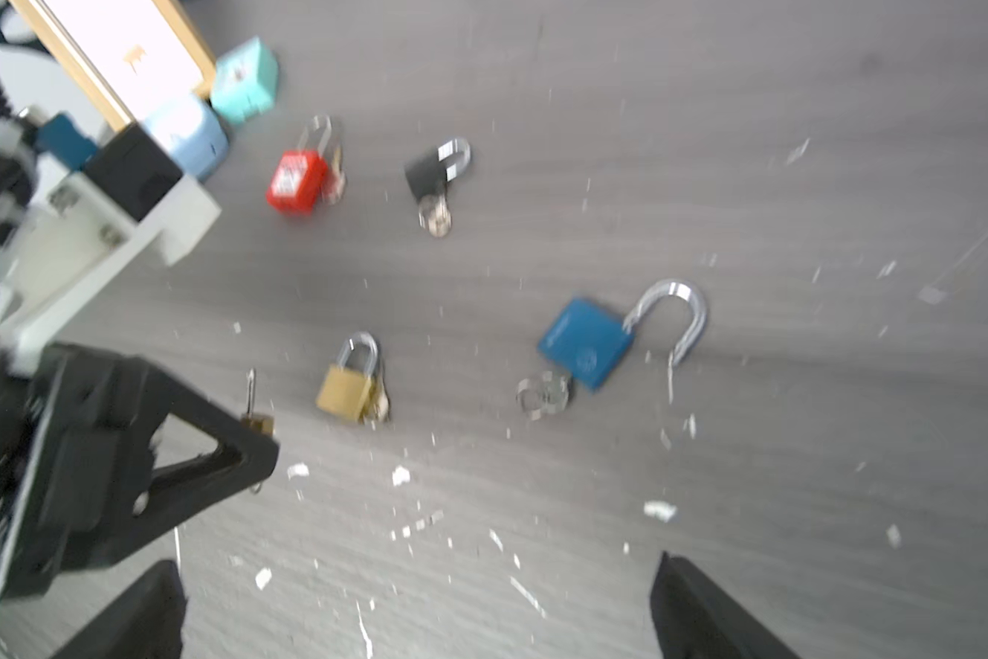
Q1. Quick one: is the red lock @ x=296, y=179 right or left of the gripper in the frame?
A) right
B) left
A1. B)

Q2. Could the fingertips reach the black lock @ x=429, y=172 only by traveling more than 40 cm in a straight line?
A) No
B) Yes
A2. A)

